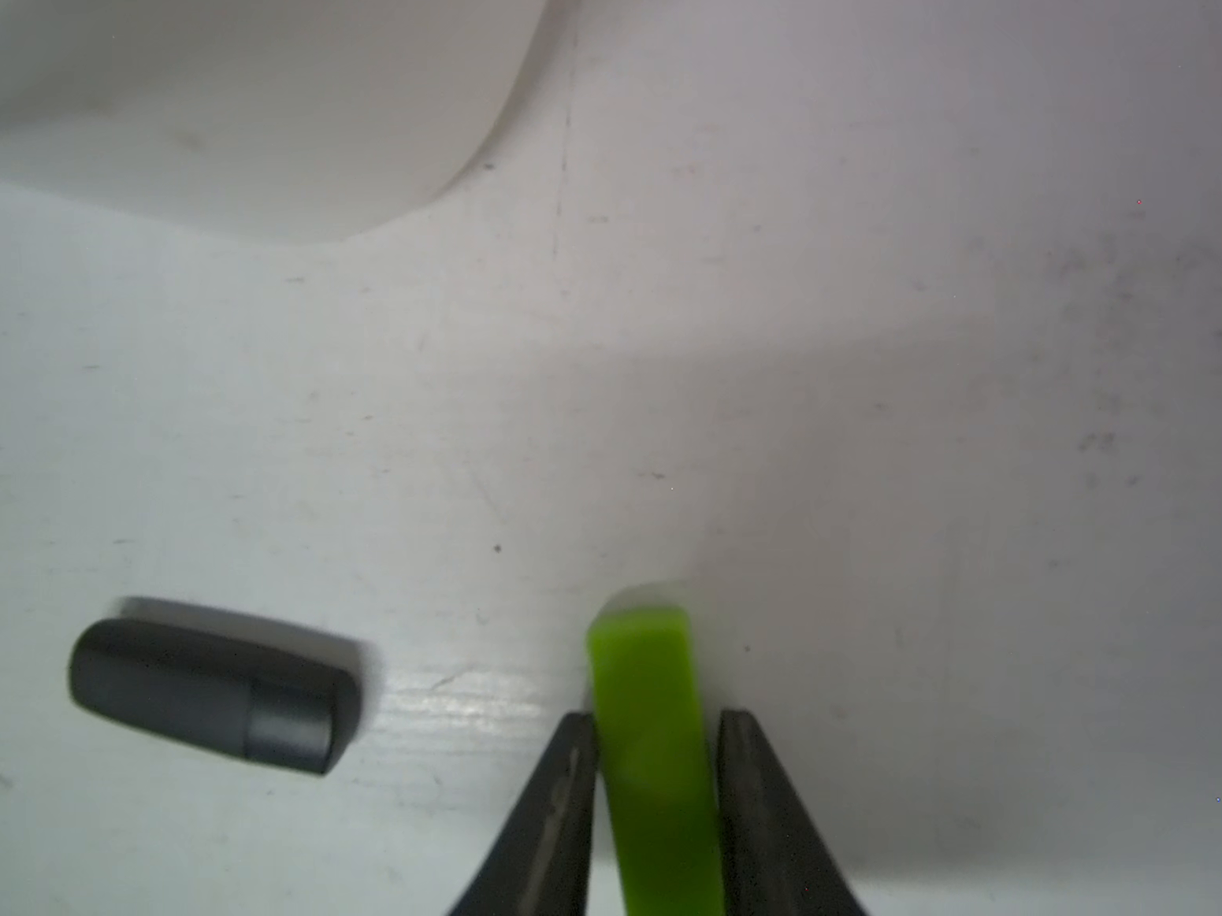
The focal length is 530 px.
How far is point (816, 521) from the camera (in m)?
0.09
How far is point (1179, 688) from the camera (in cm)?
8.9
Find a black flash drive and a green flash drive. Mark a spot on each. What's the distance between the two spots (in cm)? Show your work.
Black flash drive: at (204, 689), depth: about 9.3 cm
Green flash drive: at (649, 665), depth: about 8.6 cm
Difference in the image plane: about 7.8 cm
Depth difference = 9.3 - 8.6 = 0.7 cm
Distance = sqrt(difference in the image plane^2 + depth difference^2) = sqrt(7.8^2 + 0.7^2) = 7.8 cm
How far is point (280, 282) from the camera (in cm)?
9.2
